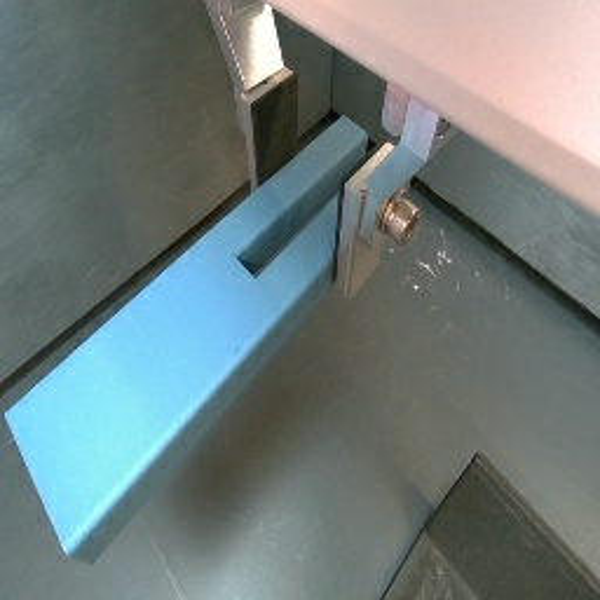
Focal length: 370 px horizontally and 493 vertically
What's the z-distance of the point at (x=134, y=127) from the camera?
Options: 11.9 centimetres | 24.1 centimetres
24.1 centimetres
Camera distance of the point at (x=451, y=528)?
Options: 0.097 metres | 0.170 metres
0.170 metres
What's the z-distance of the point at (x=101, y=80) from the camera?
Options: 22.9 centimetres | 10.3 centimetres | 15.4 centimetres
22.9 centimetres
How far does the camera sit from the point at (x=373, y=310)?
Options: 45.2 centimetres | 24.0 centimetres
24.0 centimetres
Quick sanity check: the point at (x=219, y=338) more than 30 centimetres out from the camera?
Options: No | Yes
No
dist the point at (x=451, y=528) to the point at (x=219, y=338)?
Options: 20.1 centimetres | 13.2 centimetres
13.2 centimetres
